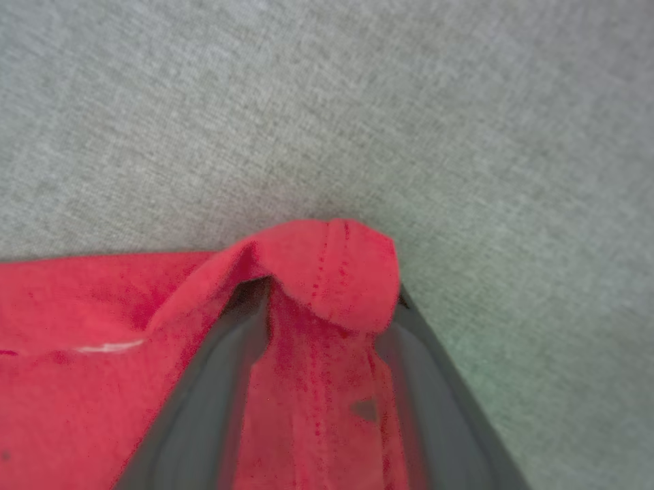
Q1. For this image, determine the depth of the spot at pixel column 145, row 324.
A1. 8.7 cm

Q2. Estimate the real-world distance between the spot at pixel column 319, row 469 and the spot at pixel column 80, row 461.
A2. 7.2 cm

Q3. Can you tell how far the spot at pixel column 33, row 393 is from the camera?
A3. 9.1 cm

